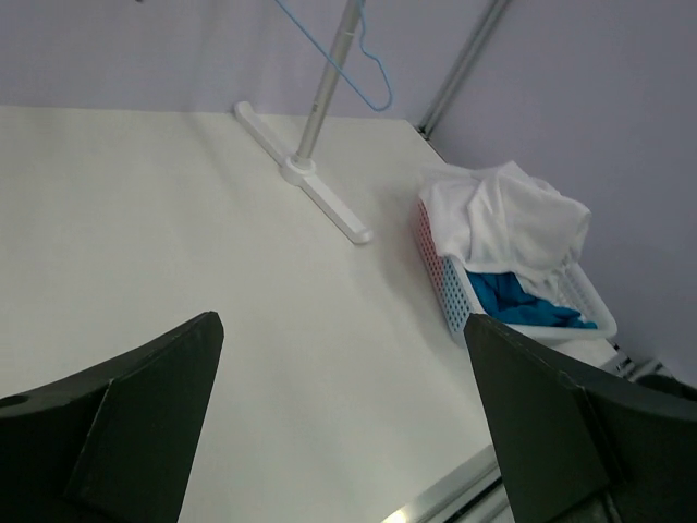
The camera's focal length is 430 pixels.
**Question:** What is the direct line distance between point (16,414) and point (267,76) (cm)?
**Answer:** 80.9 cm

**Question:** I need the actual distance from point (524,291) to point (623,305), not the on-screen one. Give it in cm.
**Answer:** 35.6 cm

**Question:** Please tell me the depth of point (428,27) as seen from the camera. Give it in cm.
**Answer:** 87.5 cm

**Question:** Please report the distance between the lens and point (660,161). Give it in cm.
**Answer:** 73.5 cm

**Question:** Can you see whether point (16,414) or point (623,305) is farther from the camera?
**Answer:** point (623,305)

